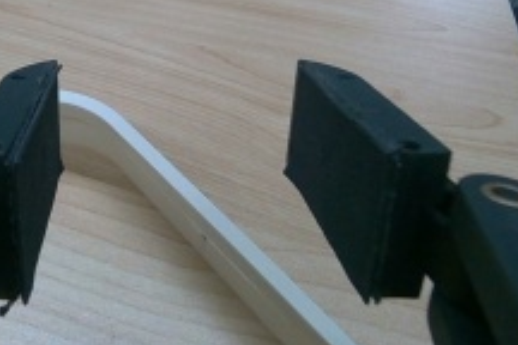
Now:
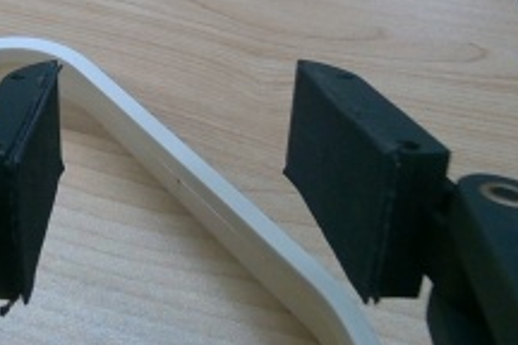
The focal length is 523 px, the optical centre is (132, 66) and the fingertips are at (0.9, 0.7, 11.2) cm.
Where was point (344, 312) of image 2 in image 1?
out of view
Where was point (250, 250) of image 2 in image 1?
[273, 311]
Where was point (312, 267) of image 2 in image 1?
[332, 329]
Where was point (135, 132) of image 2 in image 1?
[157, 183]
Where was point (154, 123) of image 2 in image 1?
[175, 173]
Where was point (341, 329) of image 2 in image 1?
out of view
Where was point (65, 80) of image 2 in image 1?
[88, 124]
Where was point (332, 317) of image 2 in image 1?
out of view
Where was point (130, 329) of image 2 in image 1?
out of view
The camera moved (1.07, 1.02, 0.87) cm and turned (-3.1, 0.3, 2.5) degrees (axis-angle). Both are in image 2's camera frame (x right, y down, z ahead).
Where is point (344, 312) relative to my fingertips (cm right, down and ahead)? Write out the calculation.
Match in image 1: out of view, so can't triangulate
Depth ≈ 13.0 cm
Right of the camera = (x − centre x) × depth ÷ focal length = (344 − 132) × 13.0 ÷ 523 = 5.3 cm
Down from the camera = (y − centre y) × depth ÷ focal length = (312 − 66) × 13.0 ÷ 523 = 6.1 cm
From the fingertips = (right, down, depth) − fingertips = (5.3, 6.1, 13.0) − (0.9, 0.7, 11.2) = (4.4, 5.4, 1.8) cm
Between the fingers? no
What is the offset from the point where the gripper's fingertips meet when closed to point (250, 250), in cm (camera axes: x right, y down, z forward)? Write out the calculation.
Match in image 1: (273, 311)
Lens distortion: small
Without the rotation = (273, 311) rotated by (3.1, -0.3, -2.5) degrees = (277, 271)
Disparity in x = 277 − 250 = 27 px
Pixels from centre = 277 − 132 = 145 px
Depth = (focal length × move right − pixels from centre × move ahead) ÷ disparity = (523 × 1.07 − 145 × 0.87) ÷ 27 = (559.61 − 126.15) ÷ 27 = 433.46 ÷ 27 = 16.1 cm
Right of the camera = (x − centre x) × depth ÷ focal length = (250 − 132) × 16.1 ÷ 523 = 3.6 cm
Down from the camera = (y − centre y) × depth ÷ focal length = (250 − 66) × 16.1 ÷ 523 = 5.7 cm
From the fingertips = (right, down, depth) − fingertips = (3.6, 5.7, 16.1) − (0.9, 0.7, 11.2) = (2.7, 5.0, 4.9) cm
Between the fingers? no
